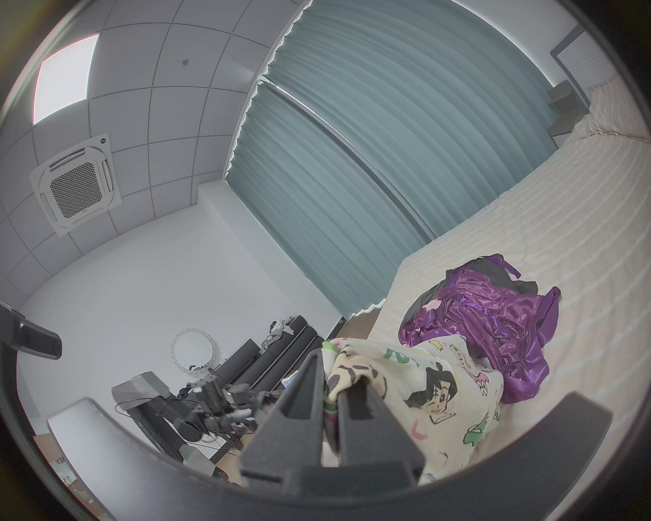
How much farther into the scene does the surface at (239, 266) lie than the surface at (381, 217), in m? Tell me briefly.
0.7 m, approximately.
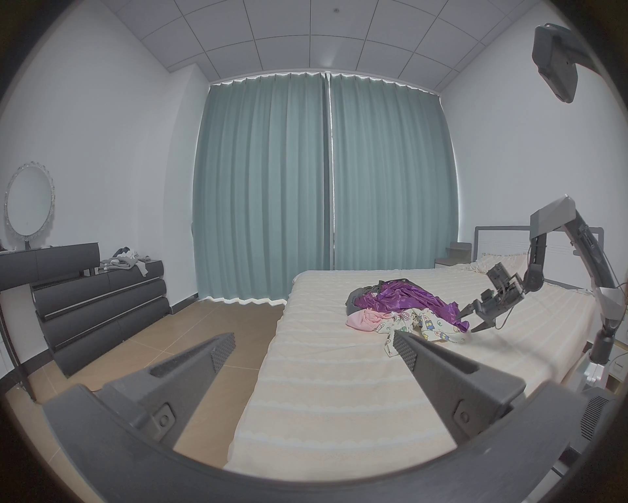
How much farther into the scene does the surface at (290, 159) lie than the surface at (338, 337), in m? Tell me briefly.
1.2 m, approximately.
